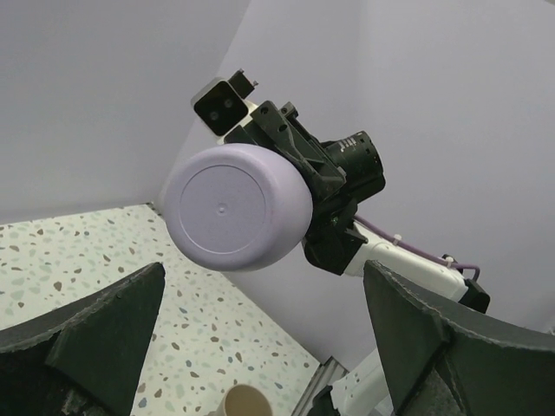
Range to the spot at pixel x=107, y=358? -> Roughly 9.8 cm
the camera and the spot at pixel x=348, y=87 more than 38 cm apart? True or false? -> True
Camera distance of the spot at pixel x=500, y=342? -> Roughly 6.3 cm
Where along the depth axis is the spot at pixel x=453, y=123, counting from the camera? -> Roughly 72.0 cm
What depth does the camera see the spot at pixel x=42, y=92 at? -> Roughly 62.7 cm
